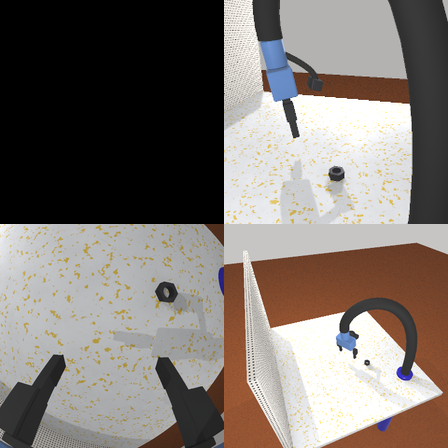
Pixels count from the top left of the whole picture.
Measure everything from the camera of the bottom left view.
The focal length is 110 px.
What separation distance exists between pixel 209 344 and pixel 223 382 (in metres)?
2.313

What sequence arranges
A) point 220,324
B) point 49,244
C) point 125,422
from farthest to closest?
point 125,422
point 220,324
point 49,244

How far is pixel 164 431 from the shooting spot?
1.476 m

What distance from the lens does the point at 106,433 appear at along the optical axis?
0.880 feet

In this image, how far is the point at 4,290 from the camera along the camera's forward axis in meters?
0.152

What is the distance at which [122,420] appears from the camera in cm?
24.9

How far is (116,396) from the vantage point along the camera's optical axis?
0.729 ft

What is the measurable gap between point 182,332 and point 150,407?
202 millimetres

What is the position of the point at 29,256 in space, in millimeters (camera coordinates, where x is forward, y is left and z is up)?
(140, 160, 155)

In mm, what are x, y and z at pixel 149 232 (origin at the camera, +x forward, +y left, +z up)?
(141, -69, 193)

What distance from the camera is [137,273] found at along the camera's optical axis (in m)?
0.163

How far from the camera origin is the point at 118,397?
224 mm

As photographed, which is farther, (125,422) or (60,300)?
(125,422)

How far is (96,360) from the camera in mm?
198

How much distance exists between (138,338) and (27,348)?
22.0 centimetres

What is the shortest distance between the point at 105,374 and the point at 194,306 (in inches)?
8.82

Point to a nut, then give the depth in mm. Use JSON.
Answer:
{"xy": [171, 290], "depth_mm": 164}
